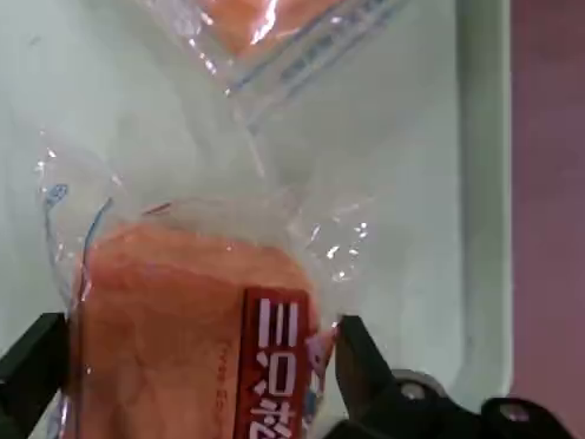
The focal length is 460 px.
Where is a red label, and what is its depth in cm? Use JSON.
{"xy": [275, 366], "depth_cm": 12.9}
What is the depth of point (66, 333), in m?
0.139
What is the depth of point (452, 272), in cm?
17.6
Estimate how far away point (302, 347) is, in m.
0.129
